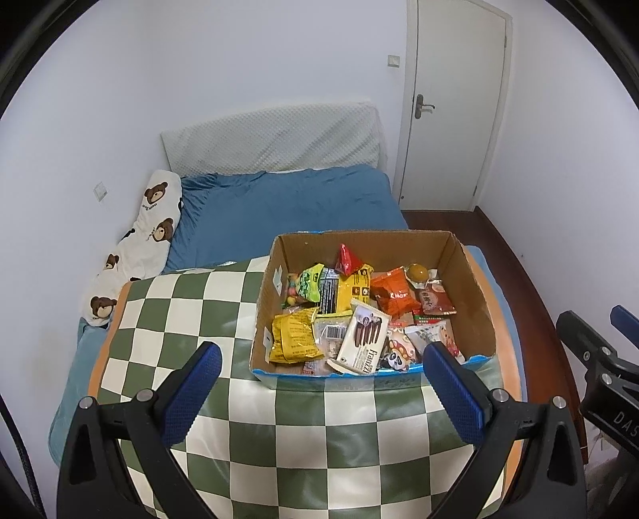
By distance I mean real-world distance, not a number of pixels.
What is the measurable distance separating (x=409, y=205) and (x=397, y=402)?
1.971 m

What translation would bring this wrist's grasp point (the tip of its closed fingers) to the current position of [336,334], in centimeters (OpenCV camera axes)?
(2.3, 6.2, 23.5)

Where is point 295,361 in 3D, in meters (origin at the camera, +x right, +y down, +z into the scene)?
(-0.039, 0.132, 0.342)

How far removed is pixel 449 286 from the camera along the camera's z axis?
0.431 metres

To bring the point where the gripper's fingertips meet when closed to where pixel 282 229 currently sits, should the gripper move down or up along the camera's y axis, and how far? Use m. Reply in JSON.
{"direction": "up", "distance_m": 0.236}

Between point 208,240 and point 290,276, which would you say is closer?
point 290,276

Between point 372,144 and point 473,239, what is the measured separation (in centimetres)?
115.5

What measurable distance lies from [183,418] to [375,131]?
1751 millimetres

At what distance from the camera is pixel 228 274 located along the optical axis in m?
0.487

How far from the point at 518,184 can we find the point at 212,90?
7.650 feet

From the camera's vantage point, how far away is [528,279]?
1.417 m

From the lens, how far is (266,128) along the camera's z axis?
1389mm

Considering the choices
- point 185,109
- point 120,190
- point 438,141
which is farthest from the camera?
point 438,141

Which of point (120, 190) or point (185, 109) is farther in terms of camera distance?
point (185, 109)

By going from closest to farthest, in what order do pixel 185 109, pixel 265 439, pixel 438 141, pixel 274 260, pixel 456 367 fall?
pixel 456 367, pixel 265 439, pixel 274 260, pixel 185 109, pixel 438 141

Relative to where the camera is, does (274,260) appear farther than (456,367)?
Yes

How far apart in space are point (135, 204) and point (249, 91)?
3.317 ft

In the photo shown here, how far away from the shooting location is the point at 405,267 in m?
0.483

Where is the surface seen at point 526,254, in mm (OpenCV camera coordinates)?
(1609, -130, 1436)

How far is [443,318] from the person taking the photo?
1.351ft

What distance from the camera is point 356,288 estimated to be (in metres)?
0.429

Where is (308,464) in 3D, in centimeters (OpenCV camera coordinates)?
(-2.2, 29.3, 28.8)

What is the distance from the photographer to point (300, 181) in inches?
57.27

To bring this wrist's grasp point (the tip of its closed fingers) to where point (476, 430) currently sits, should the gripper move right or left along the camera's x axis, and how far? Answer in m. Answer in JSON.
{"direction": "right", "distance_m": 0.052}

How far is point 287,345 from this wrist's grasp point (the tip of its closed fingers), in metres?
0.223

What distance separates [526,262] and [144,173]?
2830mm

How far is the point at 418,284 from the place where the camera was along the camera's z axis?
17.89 inches
